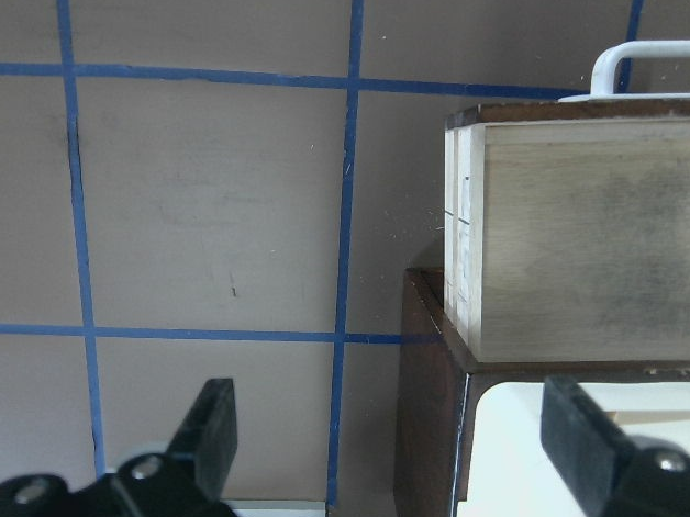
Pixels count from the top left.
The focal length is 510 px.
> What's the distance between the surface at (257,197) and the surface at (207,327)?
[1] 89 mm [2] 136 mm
[2]
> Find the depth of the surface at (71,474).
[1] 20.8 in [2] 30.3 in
[1]
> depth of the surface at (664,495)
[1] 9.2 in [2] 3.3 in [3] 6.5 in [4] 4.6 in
[2]
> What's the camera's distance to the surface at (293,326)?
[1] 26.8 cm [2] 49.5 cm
[2]
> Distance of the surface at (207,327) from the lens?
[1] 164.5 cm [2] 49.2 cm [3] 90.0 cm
[2]
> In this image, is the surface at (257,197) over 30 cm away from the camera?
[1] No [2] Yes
[2]
